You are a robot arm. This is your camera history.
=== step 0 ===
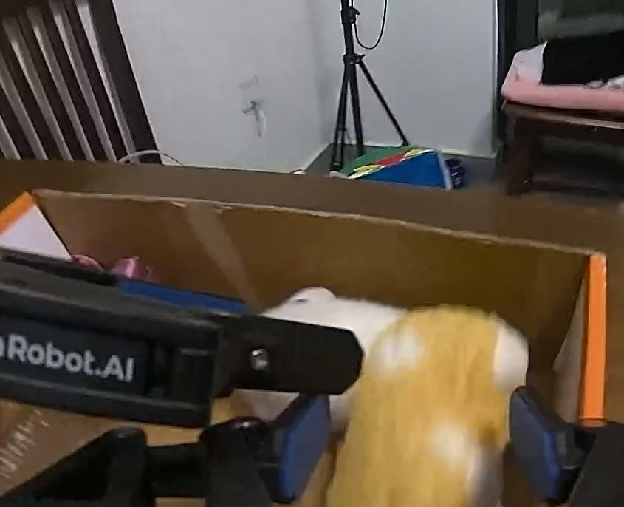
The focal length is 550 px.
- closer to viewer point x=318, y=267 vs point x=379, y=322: Point x=379, y=322
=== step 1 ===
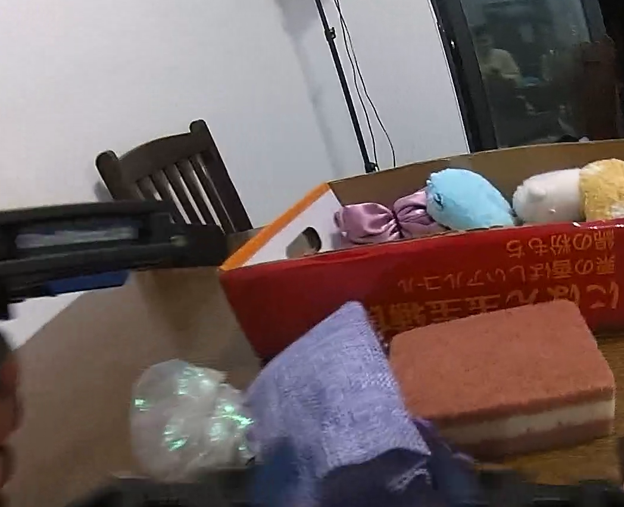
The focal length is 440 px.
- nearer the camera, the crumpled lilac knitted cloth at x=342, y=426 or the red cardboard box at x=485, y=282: The crumpled lilac knitted cloth
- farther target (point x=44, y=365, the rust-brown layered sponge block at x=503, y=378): Point x=44, y=365
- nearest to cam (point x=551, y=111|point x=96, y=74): Point x=96, y=74
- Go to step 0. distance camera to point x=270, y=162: 63.7 inches
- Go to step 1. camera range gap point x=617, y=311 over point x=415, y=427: 2.5 inches
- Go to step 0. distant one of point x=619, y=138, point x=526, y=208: Point x=619, y=138
